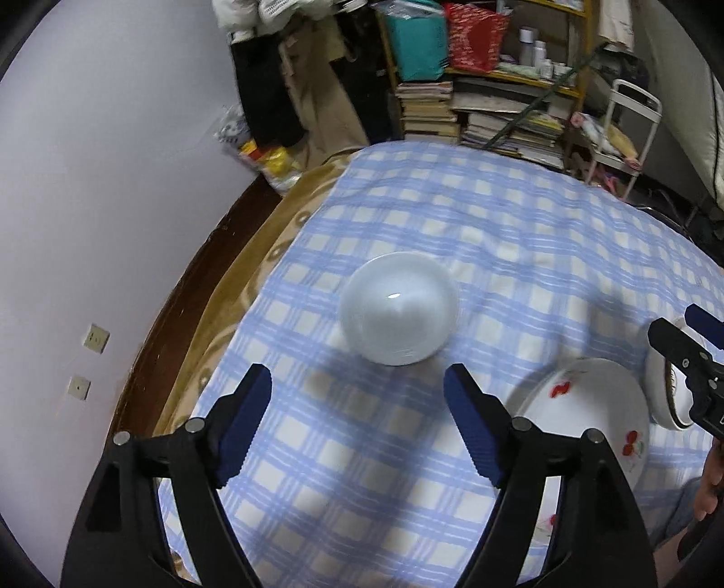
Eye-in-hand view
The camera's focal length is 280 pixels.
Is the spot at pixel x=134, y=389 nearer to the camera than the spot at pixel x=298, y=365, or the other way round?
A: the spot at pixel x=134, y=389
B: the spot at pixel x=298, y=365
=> B
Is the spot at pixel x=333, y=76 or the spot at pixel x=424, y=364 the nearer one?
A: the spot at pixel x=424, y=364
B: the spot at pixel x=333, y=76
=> A
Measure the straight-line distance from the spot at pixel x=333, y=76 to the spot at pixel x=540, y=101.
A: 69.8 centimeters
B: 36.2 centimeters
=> A
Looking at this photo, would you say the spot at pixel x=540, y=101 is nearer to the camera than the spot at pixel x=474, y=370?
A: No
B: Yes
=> A
